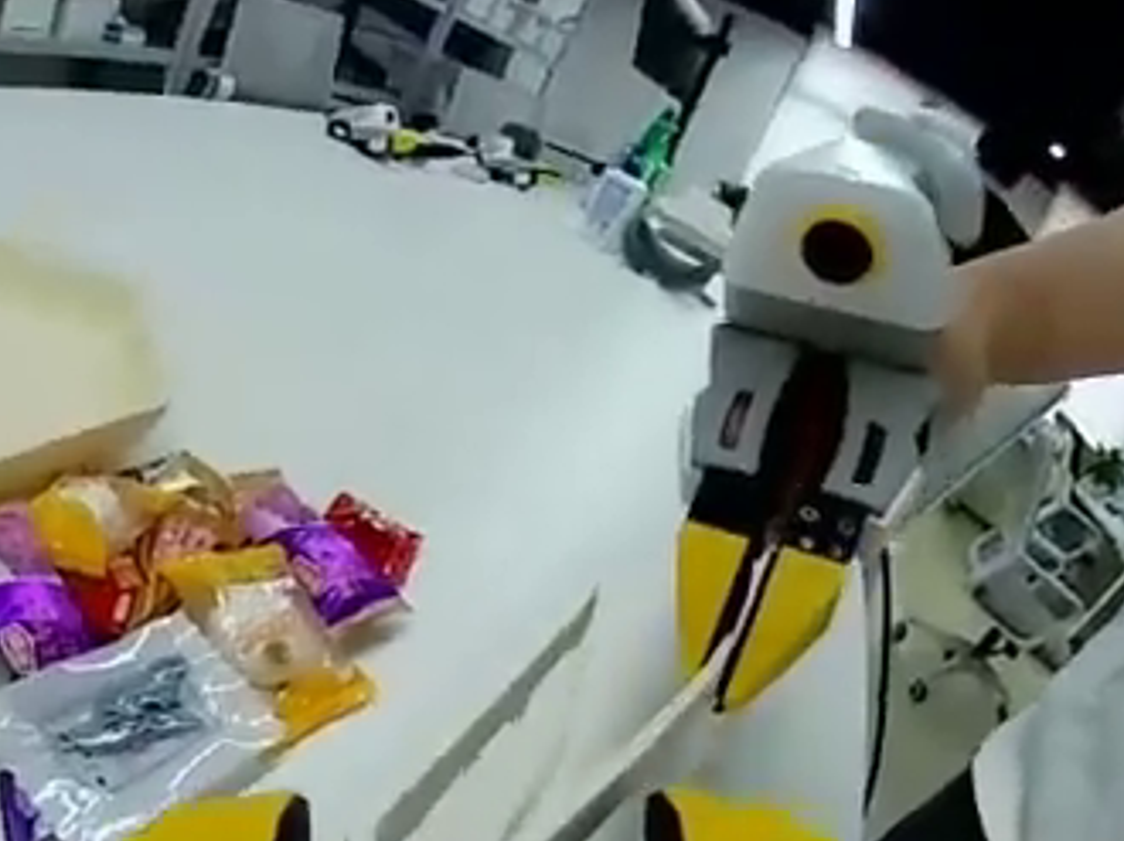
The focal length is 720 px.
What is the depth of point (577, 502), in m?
0.414
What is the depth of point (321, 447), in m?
0.352
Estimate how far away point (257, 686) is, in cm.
21.1
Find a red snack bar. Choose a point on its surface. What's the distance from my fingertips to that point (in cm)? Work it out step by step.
Where the fingertips would meet: at (462, 759), depth ≈ 12.4 cm
Red snack bar: at (389, 549), depth ≈ 29.6 cm
Ahead = object depth - fingertip depth = 29.6 - 12.4 = 17.2 cm
Right of the fingertips ≈ -3.3 cm
Down from the fingertips ≈ -2.2 cm
Straight-line distance = √(ahead² + right² + down²) = √(17.2² + (-3.3)² + (-2.2)²) = 17.7 cm
